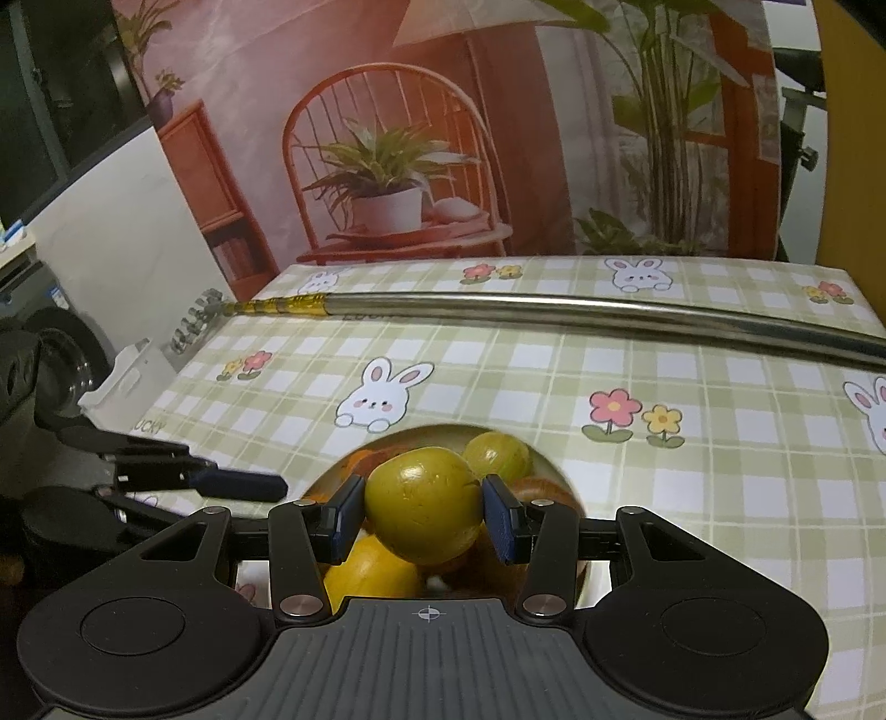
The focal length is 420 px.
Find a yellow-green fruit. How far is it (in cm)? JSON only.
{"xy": [422, 501], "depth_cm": 12.8}
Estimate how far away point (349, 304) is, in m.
0.493
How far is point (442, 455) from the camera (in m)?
0.141
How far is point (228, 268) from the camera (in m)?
0.939
